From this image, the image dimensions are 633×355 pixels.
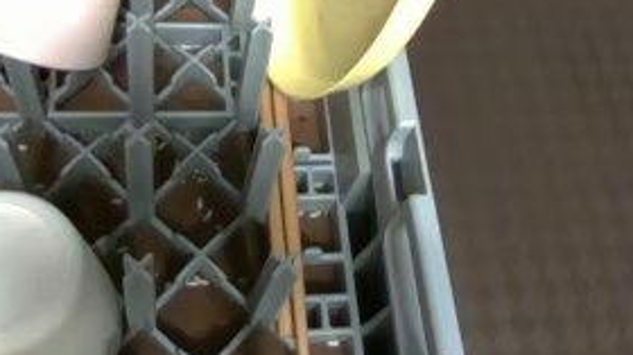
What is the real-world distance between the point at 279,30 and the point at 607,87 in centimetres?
20.8

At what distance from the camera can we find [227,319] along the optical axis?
346 millimetres

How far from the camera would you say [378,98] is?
0.32m

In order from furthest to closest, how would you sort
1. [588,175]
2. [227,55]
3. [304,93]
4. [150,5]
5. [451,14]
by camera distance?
[451,14], [588,175], [227,55], [150,5], [304,93]

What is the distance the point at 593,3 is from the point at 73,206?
347 mm

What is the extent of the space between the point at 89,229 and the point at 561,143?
10.42 inches

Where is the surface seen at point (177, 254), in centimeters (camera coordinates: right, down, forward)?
(-6.7, 3.7, 35.2)

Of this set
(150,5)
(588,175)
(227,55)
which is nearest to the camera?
(150,5)

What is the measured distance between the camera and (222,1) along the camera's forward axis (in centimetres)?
41.2

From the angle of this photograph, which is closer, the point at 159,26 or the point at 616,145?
the point at 159,26

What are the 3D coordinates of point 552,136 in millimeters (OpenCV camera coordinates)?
(135, -24, 427)

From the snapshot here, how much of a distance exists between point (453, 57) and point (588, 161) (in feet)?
0.32

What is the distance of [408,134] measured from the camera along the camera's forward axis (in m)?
0.30

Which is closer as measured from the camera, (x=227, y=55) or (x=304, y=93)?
(x=304, y=93)

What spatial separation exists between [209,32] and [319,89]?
0.11 metres

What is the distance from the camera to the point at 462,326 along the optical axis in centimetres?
36.9

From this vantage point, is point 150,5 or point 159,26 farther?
point 159,26

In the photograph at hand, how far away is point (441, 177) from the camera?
1.319 feet

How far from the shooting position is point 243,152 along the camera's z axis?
382 millimetres

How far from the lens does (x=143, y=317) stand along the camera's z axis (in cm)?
30.9

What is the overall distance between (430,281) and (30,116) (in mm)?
208

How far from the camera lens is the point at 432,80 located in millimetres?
428

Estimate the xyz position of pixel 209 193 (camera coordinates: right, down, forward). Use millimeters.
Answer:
(-55, 8, 372)
